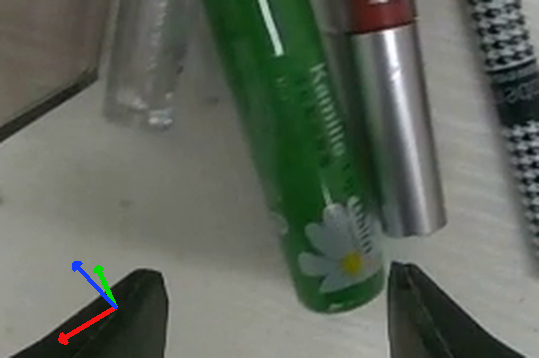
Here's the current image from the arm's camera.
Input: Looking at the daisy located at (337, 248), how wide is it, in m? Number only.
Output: 0.015
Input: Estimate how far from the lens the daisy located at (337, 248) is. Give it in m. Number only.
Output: 0.154
